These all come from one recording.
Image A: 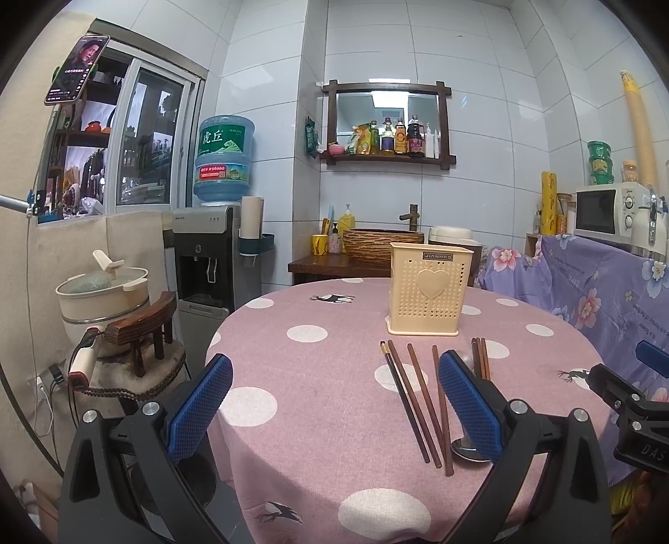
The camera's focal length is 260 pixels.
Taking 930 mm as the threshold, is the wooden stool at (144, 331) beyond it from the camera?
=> No
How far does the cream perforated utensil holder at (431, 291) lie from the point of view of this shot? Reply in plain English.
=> Along the camera's viewing axis, the cream perforated utensil holder at (431, 291) is 409 mm out.
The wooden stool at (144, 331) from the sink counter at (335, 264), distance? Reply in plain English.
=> A straight line from the wooden stool at (144, 331) to the sink counter at (335, 264) would be 807 mm long.
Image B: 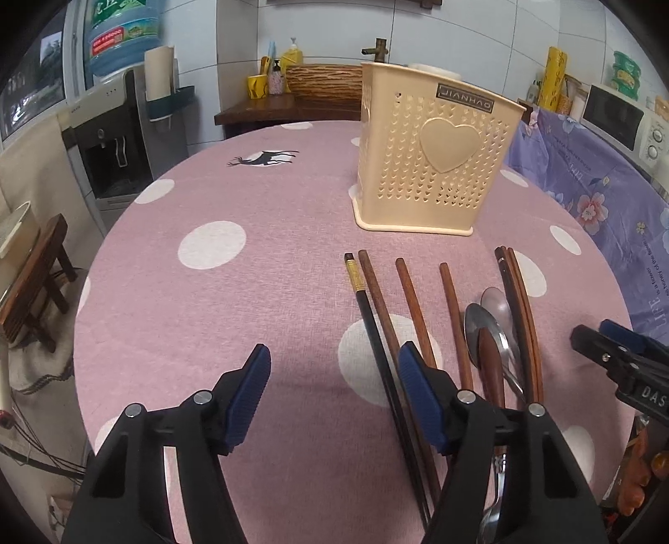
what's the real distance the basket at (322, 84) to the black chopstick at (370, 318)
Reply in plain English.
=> The distance of the basket at (322, 84) from the black chopstick at (370, 318) is about 757 mm.
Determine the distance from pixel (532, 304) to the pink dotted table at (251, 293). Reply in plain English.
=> The distance from pixel (532, 304) to the pink dotted table at (251, 293) is 254 mm.
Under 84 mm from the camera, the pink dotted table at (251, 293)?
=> No
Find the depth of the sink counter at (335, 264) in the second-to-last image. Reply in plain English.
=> Along the camera's viewing axis, the sink counter at (335, 264) in the second-to-last image is 1090 mm out.
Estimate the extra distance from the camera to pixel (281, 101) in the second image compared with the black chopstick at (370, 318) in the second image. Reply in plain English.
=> The difference in camera distance, pixel (281, 101) in the second image minus the black chopstick at (370, 318) in the second image, is 559 mm.
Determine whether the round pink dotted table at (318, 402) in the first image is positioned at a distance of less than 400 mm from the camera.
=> Yes
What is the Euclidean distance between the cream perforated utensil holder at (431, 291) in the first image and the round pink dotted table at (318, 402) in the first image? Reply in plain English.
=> The 3D distance between the cream perforated utensil holder at (431, 291) in the first image and the round pink dotted table at (318, 402) in the first image comes to 260 mm.
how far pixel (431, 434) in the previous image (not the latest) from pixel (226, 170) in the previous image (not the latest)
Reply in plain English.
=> Pixel (431, 434) in the previous image (not the latest) and pixel (226, 170) in the previous image (not the latest) are 1068 mm apart.
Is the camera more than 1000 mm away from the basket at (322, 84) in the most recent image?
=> No
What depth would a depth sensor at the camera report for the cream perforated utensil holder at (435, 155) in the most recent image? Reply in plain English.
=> The z-distance from the camera to the cream perforated utensil holder at (435, 155) in the most recent image is 182 mm.
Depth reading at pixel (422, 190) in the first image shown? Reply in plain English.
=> The range from the camera to pixel (422, 190) in the first image shown is 1325 mm.
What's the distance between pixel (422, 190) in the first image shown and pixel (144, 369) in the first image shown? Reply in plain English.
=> Measured point to point, pixel (422, 190) in the first image shown and pixel (144, 369) in the first image shown are 1460 mm apart.
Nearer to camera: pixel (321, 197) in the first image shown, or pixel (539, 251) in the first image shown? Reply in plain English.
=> Of pixel (321, 197) in the first image shown and pixel (539, 251) in the first image shown, the lower depth value goes to pixel (539, 251) in the first image shown.
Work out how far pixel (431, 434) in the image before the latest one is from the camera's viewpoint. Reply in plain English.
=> From the lens, pixel (431, 434) in the image before the latest one is about 206 mm away.
